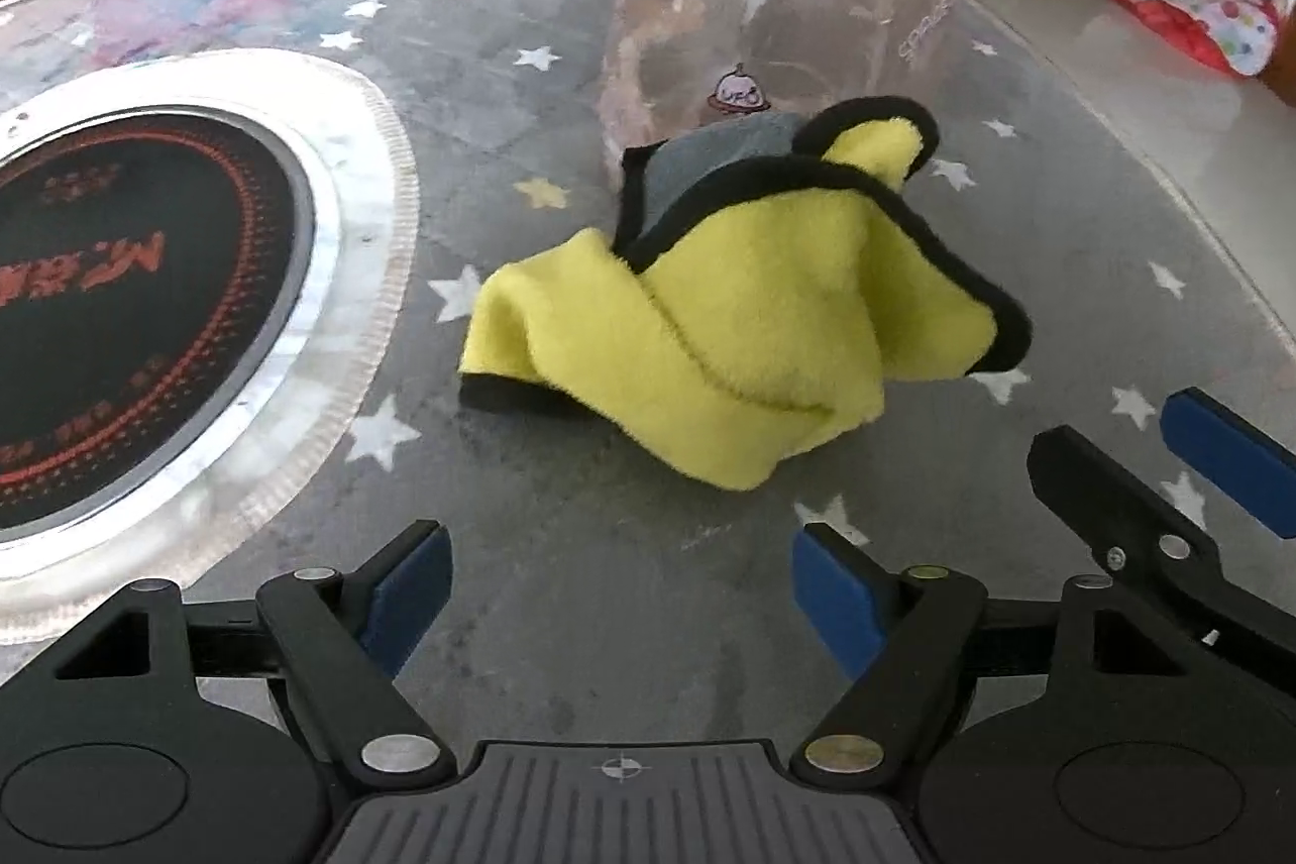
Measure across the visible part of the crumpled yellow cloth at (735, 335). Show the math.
True size ≈ 9.6 cm
Endpoints: (648, 146), (792, 457)
Apparent size = sqrt((792 - 648)^2 + (457 - 146)^2) = 343 px
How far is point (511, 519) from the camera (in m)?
0.206
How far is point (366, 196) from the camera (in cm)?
28.8
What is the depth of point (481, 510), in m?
0.206
